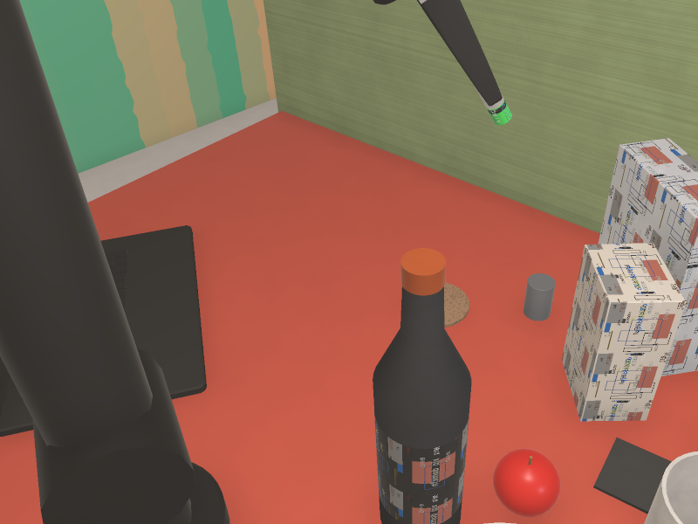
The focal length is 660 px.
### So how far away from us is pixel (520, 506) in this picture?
58.5 centimetres from the camera.

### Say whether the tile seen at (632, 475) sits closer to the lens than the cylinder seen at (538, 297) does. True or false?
True.

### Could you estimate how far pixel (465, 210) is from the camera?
Looks like 102.1 centimetres.

